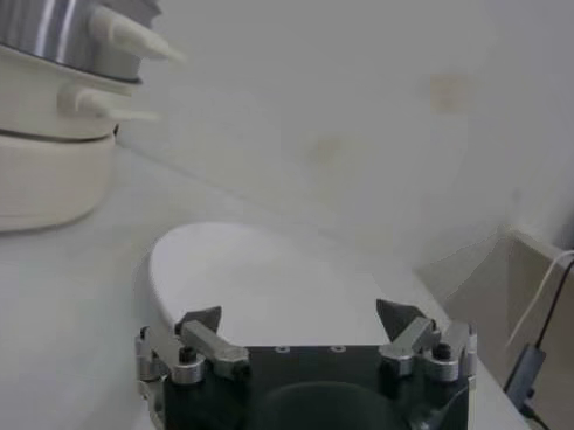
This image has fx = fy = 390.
Checking: how far is point (34, 404) from my camera right now? Give it in meters. Leave out the unit.
0.201

what depth is point (198, 233) at
Give it in meters. Leave out the unit.
0.422

In this picture, how far from the camera is point (228, 151)? Give it in meters. Leave out the unit.
0.681

